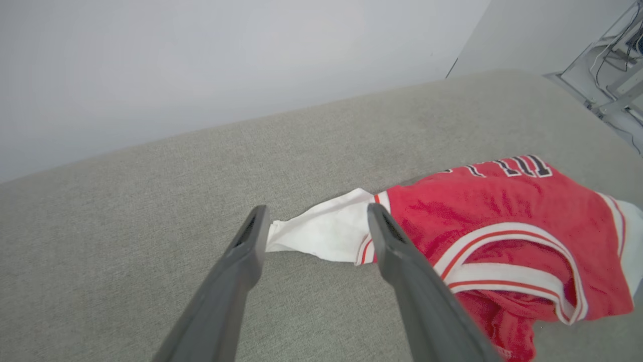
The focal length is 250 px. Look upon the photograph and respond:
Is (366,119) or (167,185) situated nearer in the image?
(167,185)

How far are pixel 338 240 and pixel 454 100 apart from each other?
347mm

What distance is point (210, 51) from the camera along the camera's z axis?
35.4 centimetres

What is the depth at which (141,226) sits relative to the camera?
0.239 m

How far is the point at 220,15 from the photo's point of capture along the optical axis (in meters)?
0.326

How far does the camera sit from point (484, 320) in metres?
0.210

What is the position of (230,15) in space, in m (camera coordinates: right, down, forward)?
(-0.124, -0.218, 0.333)

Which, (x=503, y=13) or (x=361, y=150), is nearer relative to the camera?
(x=361, y=150)

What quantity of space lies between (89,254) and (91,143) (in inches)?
8.94

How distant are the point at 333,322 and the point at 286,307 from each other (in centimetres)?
4.1

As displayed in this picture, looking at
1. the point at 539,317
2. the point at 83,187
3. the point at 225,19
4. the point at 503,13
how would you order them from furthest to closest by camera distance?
1. the point at 503,13
2. the point at 225,19
3. the point at 83,187
4. the point at 539,317

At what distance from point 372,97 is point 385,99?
0.022 m

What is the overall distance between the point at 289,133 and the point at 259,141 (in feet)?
0.134

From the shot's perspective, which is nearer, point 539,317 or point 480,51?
point 539,317

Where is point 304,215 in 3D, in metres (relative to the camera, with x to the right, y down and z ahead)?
(-0.016, 0.041, 0.247)

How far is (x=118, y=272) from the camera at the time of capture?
21.3 centimetres

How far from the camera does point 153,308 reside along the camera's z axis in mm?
200

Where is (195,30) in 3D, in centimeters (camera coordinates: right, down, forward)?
(-16.8, -19.3, 32.4)

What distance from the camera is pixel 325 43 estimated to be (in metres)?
0.441

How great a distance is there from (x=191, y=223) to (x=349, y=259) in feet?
0.518

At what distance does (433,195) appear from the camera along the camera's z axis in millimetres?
223

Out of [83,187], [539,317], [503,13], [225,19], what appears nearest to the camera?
[539,317]

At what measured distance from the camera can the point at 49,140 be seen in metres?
0.327
